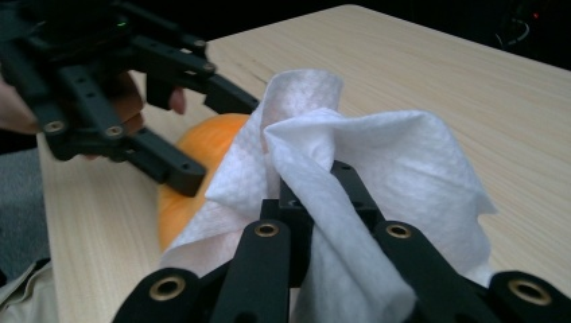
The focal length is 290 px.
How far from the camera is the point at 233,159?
0.329 feet

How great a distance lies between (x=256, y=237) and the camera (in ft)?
0.22

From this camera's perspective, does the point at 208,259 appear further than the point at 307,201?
Yes

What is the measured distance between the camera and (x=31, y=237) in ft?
3.34

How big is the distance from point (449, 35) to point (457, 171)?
49.3 cm

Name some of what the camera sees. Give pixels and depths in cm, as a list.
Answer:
- white wipe (376, 155): 11.3 cm

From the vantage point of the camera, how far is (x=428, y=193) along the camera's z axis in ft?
0.35

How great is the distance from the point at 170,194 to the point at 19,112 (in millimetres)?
109

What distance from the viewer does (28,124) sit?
0.18m

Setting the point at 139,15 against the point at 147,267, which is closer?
the point at 139,15

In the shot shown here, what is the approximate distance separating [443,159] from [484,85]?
1.127 ft

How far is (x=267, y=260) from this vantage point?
60 mm

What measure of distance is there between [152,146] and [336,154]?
0.08m

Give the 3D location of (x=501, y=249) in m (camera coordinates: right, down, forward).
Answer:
(0.154, 0.063, 0.206)

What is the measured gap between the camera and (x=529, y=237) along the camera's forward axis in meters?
0.21

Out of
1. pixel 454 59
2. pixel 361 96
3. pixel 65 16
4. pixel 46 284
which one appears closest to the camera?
pixel 65 16

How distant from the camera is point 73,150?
0.447ft

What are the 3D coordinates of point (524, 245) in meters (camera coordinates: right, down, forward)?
(0.171, 0.060, 0.208)
